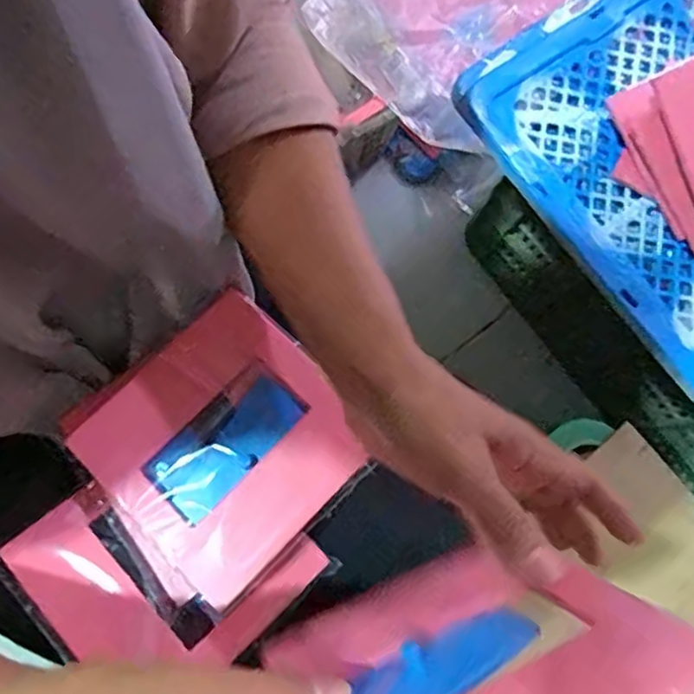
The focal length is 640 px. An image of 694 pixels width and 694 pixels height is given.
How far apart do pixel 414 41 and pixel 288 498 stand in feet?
2.094

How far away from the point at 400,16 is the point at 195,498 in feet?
2.245

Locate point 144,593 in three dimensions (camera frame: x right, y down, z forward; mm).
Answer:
(-119, 145, 381)

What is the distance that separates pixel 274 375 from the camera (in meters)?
0.401

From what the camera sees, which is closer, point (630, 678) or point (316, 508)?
point (630, 678)

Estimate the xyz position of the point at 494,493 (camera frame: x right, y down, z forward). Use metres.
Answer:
(0.062, 0.062, 0.270)

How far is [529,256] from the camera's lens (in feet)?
2.621

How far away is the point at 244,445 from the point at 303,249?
0.455ft

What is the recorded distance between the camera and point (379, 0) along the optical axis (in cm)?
81.6

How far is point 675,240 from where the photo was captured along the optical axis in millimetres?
576

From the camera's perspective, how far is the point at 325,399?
0.394 m

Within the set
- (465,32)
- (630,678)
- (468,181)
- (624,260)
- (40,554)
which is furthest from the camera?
(468,181)

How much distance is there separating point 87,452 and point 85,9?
10.59 inches

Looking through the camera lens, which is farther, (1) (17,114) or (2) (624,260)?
(2) (624,260)

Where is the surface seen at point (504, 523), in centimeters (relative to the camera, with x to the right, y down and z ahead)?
(6.5, 7.3, 26.7)

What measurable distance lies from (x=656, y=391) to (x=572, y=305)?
0.138 meters

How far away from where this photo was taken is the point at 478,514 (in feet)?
0.891

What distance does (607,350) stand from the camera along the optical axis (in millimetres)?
780

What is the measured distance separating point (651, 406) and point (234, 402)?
56.9cm

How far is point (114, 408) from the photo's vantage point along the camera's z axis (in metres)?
0.397

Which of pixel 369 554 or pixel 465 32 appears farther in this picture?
pixel 465 32

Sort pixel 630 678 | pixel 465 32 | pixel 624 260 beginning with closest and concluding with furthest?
pixel 630 678 → pixel 624 260 → pixel 465 32

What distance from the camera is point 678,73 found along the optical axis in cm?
57.5
